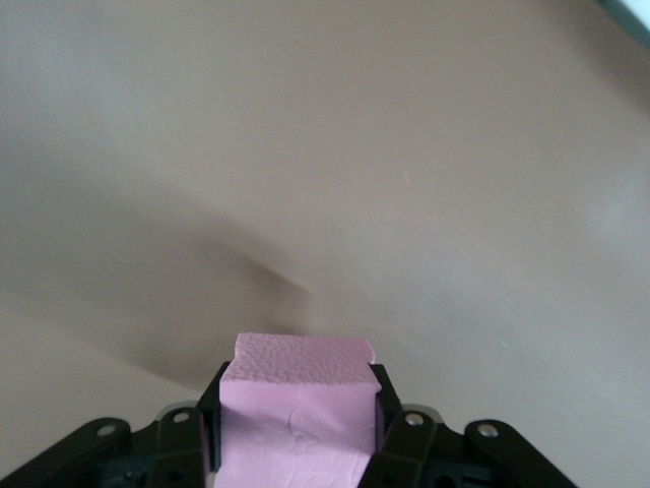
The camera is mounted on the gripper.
* **which nearer the surface at <190, 412> or the surface at <247, 349>:** the surface at <190, 412>
* **the pink cube at <297, 407> distance from lens:** 12.6 centimeters
